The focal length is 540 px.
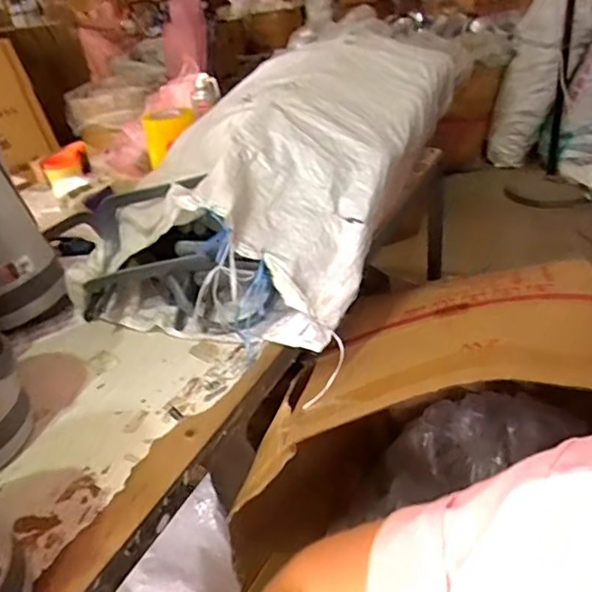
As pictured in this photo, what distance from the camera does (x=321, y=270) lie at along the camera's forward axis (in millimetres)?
711

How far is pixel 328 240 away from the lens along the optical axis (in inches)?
28.59

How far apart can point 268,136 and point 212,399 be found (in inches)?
15.09

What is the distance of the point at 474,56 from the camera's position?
2.569 metres

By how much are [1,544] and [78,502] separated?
12.3 centimetres

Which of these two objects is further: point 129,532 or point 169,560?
point 169,560

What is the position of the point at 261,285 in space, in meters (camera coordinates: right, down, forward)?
(-0.050, -0.015, 0.776)

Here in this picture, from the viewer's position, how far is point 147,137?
1345mm

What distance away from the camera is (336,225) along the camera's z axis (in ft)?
2.445

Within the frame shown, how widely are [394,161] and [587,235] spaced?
1.603m

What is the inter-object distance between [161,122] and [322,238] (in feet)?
2.655

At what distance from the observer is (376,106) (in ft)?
3.172

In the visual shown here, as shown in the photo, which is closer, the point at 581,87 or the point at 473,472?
the point at 473,472

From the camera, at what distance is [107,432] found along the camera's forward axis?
2.094 feet

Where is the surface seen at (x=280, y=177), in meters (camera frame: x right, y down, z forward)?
(-0.021, -0.168, 0.763)

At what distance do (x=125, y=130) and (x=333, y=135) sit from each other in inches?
32.01

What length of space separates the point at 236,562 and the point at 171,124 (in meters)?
1.042

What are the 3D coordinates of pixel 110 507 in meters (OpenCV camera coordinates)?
(-0.188, 0.215, 0.550)

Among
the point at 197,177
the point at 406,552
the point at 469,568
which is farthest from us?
the point at 197,177

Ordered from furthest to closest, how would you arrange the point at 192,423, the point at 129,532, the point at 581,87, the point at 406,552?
the point at 581,87 → the point at 192,423 → the point at 129,532 → the point at 406,552

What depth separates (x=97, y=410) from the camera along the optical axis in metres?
0.674

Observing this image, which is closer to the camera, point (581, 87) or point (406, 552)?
point (406, 552)

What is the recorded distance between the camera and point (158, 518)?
0.559 m
